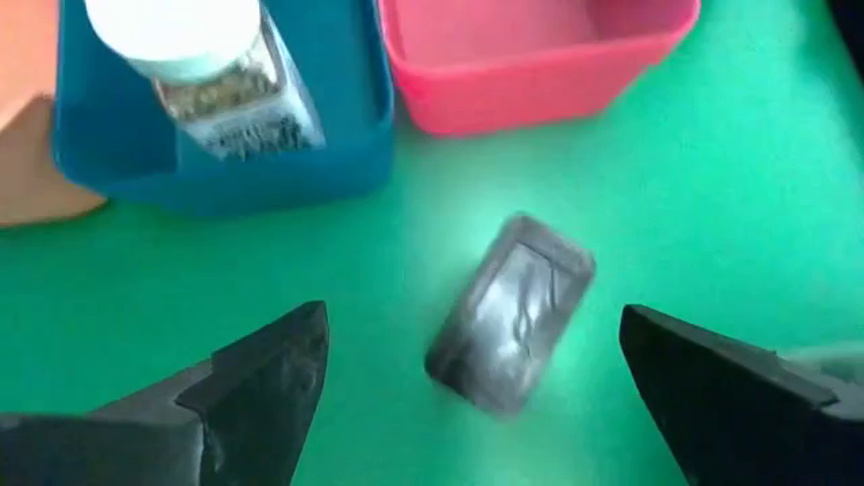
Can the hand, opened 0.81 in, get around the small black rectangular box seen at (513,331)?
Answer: no
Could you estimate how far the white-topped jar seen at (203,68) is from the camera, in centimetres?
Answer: 12.7
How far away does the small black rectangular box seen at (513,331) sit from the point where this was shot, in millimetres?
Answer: 129
